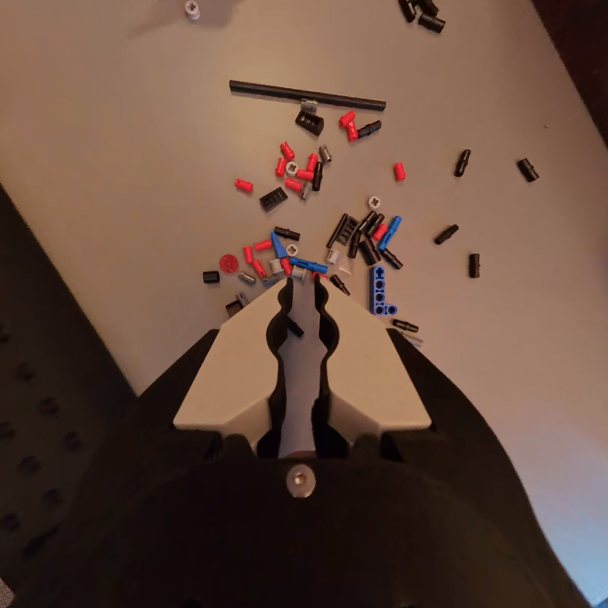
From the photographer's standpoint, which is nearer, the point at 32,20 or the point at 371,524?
the point at 371,524

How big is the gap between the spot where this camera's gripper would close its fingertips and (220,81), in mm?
128

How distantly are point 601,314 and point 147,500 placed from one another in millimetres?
277

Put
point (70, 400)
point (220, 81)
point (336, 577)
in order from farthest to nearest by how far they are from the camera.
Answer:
point (220, 81)
point (70, 400)
point (336, 577)

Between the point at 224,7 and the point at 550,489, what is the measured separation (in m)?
0.38

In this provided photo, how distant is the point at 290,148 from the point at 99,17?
4.99 inches

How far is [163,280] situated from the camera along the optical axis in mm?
154

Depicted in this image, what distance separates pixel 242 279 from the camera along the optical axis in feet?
0.51

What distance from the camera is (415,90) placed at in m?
0.16

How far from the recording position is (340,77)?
0.16 m

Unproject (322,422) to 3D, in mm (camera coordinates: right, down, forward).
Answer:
(12, 77, 165)

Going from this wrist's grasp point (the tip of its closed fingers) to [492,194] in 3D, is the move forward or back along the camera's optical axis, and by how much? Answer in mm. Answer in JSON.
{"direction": "forward", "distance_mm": 19}

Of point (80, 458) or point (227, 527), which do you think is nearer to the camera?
point (227, 527)

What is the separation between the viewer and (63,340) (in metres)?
0.14

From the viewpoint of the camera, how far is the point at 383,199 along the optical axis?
16.5 centimetres

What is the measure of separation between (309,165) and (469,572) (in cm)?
17.2

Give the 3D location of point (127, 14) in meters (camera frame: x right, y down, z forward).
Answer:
(-0.101, -0.166, 0.146)

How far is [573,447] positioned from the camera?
183 mm

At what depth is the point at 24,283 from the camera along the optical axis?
0.13 meters

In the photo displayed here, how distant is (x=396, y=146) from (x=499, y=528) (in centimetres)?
18.7

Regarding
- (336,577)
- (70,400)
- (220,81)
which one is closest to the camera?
(336,577)

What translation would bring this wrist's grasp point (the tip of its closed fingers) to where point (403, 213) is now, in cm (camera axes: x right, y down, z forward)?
(6.4, -4.4, 1.4)

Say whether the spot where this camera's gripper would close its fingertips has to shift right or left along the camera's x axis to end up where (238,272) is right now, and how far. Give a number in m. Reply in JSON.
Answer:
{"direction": "left", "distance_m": 0.041}

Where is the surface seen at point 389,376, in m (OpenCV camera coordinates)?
(0.025, 0.022, 0.076)

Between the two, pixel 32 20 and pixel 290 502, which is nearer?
pixel 290 502

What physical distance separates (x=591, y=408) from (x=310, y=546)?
252 mm

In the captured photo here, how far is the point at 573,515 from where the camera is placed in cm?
18.4
